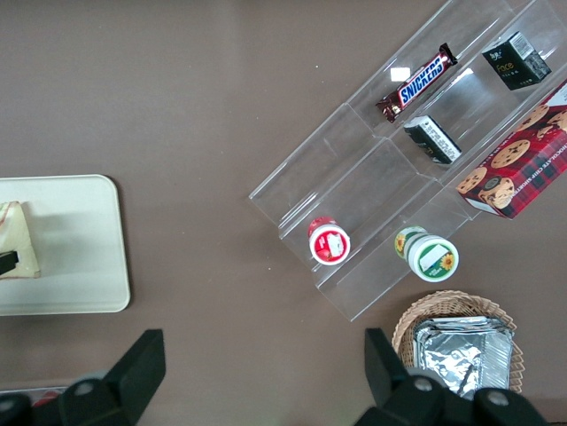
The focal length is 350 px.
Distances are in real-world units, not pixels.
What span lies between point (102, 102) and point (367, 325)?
0.610 meters

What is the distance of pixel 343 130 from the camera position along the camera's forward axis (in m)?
0.591

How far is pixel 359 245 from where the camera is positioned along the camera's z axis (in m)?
0.610

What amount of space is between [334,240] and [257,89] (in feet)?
1.006

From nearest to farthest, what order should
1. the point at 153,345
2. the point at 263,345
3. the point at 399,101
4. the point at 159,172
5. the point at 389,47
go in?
1. the point at 153,345
2. the point at 399,101
3. the point at 389,47
4. the point at 159,172
5. the point at 263,345

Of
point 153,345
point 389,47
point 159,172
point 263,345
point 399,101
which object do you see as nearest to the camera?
point 153,345

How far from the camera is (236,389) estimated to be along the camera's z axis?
26.83 inches

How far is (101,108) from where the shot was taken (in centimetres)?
59.5

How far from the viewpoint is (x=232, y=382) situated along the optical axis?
0.679m

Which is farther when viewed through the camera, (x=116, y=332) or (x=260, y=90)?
(x=116, y=332)

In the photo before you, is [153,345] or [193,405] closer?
[153,345]

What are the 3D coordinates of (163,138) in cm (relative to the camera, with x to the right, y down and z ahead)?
(-21.5, -12.2, 60.2)

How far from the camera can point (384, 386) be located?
0.365 feet

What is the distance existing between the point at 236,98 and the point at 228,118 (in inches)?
1.39

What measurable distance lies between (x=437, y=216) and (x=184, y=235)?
433mm

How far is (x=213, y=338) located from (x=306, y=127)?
42.5 centimetres

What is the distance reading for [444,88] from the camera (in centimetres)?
56.0

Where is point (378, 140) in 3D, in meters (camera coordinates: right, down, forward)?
(0.149, -0.116, 0.585)

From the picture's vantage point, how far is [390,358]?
0.373 feet

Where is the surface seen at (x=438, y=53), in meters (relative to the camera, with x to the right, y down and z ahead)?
(0.205, -0.215, 0.485)

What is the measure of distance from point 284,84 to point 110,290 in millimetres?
486

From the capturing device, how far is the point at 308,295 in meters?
0.644

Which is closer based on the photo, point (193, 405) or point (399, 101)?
point (399, 101)
